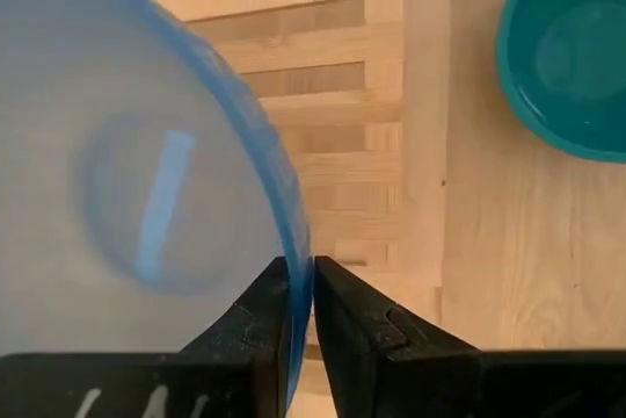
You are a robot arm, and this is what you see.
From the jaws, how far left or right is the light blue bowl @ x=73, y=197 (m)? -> Roughly 0.098 meters to the left for the light blue bowl @ x=73, y=197.
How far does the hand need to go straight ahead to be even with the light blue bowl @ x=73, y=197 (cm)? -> 6.1 centimeters along the approach axis.
